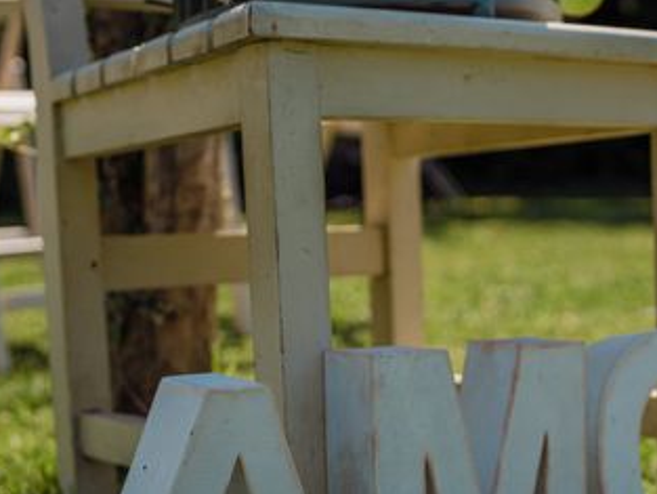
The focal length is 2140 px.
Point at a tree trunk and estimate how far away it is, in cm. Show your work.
Location: (156, 211)
Edges: (139, 17), (147, 408)
Apparent size = √((147 − 139)² + (408 − 17)²) = 391 px
Actual size ≈ 46.3 cm
Distance from the camera = focal length × actual size ÷ apparent size = 2140 × 46.3 ÷ 391 = 253.4 cm
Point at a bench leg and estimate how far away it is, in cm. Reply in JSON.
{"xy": [288, 253], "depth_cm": 179.7}
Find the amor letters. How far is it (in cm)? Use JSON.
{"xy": [477, 484], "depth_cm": 183.9}
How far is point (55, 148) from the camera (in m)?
2.191
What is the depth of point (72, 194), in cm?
221.2
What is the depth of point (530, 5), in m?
2.008
